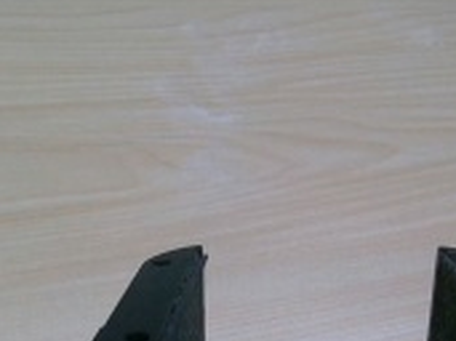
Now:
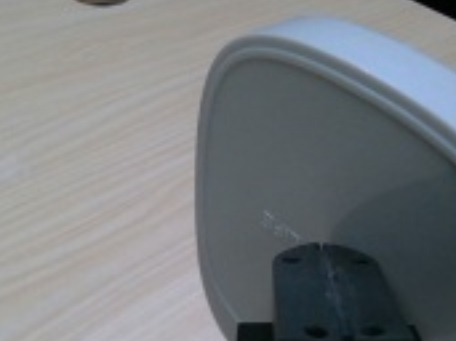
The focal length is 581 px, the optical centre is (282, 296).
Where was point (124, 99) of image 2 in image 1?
out of view
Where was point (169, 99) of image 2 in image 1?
out of view
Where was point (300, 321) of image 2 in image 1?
on the gripper
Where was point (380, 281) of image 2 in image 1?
on the gripper
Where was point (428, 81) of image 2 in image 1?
out of view
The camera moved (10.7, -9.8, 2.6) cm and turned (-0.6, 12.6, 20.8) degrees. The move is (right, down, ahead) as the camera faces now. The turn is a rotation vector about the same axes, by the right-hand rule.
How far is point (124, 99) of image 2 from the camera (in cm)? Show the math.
Same point in image 1: out of view, so can't triangulate
Depth ≈ 39.4 cm
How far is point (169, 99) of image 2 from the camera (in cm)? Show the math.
Same point in image 1: out of view, so can't triangulate
Depth ≈ 40.0 cm
